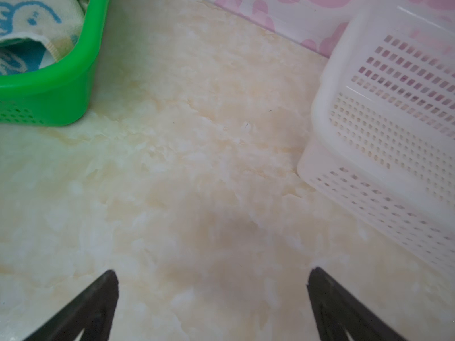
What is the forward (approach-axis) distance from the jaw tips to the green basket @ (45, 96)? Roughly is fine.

Approx. 5 in.

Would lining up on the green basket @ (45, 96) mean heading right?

No.

